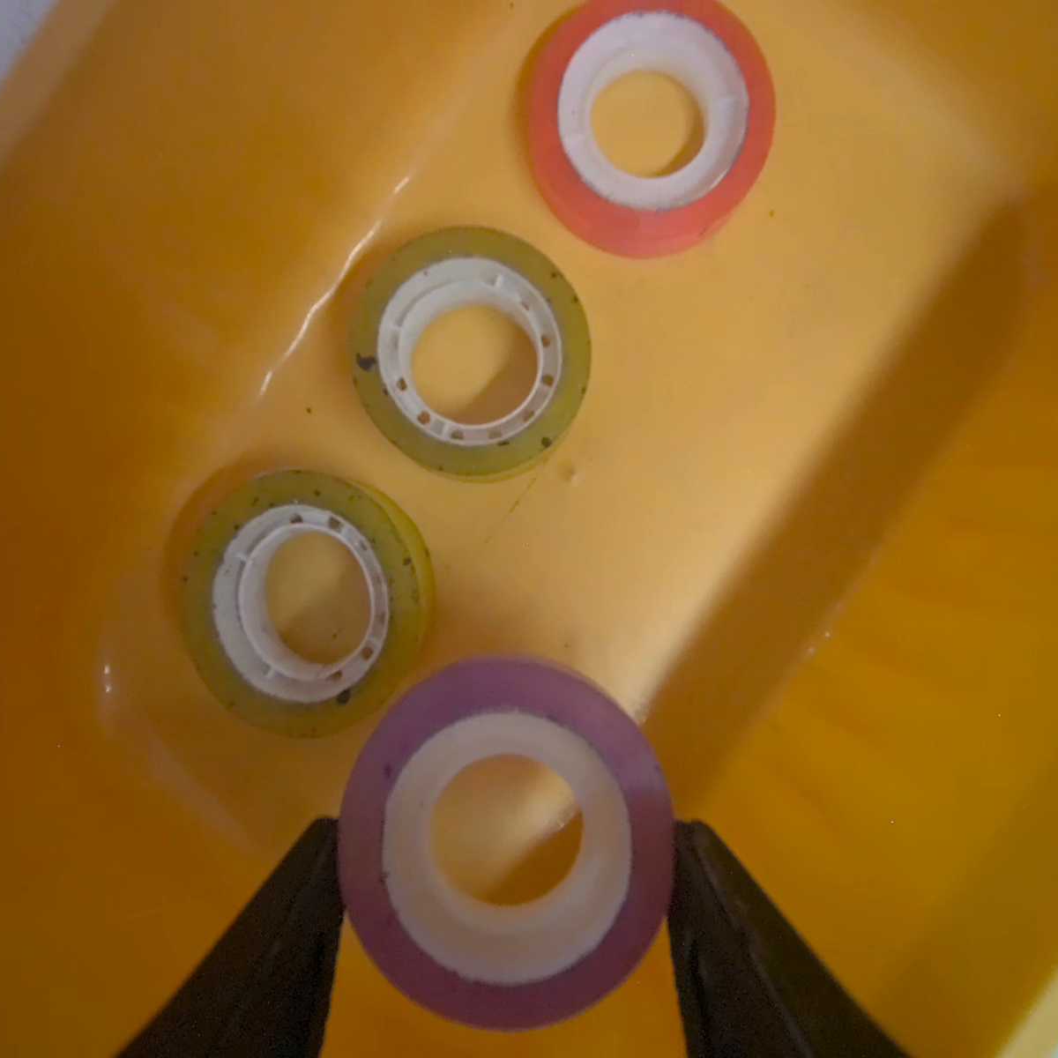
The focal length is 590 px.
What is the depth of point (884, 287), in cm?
13.4
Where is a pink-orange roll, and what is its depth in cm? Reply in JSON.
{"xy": [651, 125], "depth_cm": 13.3}
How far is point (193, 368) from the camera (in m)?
0.121
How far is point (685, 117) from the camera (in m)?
0.133
